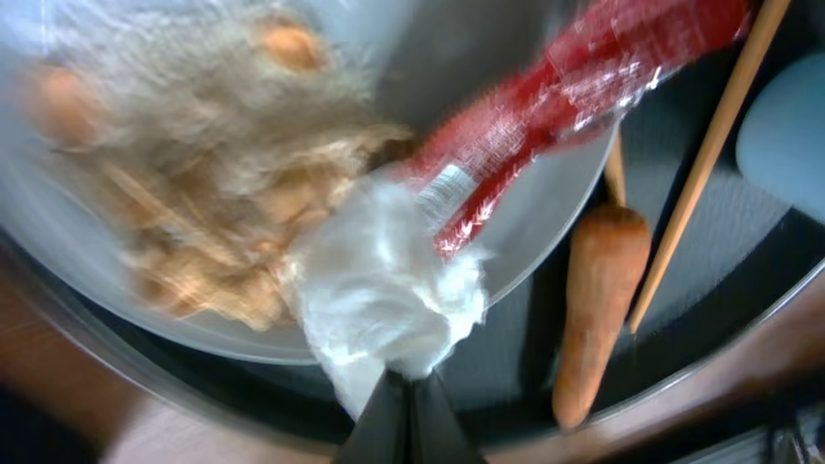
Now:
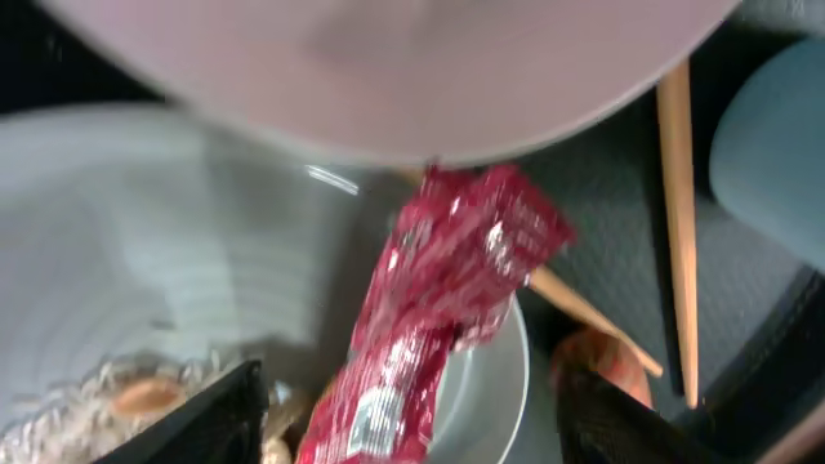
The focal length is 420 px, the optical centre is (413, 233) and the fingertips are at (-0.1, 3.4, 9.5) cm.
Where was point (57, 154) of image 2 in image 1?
out of view
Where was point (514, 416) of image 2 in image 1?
[558, 229]
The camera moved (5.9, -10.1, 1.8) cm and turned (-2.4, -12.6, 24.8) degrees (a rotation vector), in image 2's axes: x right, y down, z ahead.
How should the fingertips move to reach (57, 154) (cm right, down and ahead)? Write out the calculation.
Match in image 1: out of view, so can't triangulate
Depth by eye ≈ 8.4 cm
Right of the camera = (x − centre x) × depth / focal length = (57 − 413) × 8.4 / 420 = -7.1 cm
Down from the camera = (y − centre y) × depth / focal length = (154 − 233) × 8.4 / 420 = -1.6 cm
Offset = (right, down, depth) − fingertips = (-7.1, -1.6, 8.4) − (-0.1, 3.4, 9.5) = (-7.0, -5.0, -1.1) cm
If I closed now, would that point be between the fingertips? no
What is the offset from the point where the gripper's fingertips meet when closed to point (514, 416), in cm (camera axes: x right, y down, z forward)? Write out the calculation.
Match in image 1: (558, 229)
Lens distortion: small
Without the rotation = (558, 229) rotated by (2.4, 12.6, -24.8) degrees = (648, 122)
Shift in y = 122 − 416 = -294 px
Pixels from centre = 122 − 233 = -111 px
Depth = (focal length × move down − pixels from centre × move ahead) / shift = (420 × (-10.1) − (-111) × 1.8) / (-294) = (-4242 − (-199.8)) / (-294) = -4042.2 / (-294) = 13.7 cm
Right of the camera = (x − centre x) × depth / focal length = (514 − 413) × 13.7 / 420 = 3.3 cm
Down from the camera = (y − centre y) × depth / focal length = (416 − 233) × 13.7 / 420 = 6.0 cm
Offset = (right, down, depth) − fingertips = (3.3, 6.0, 13.7) − (-0.1, 3.4, 9.5) = (3.4, 2.6, 4.2) cm
If I closed now, would that point be between the fingertips? no
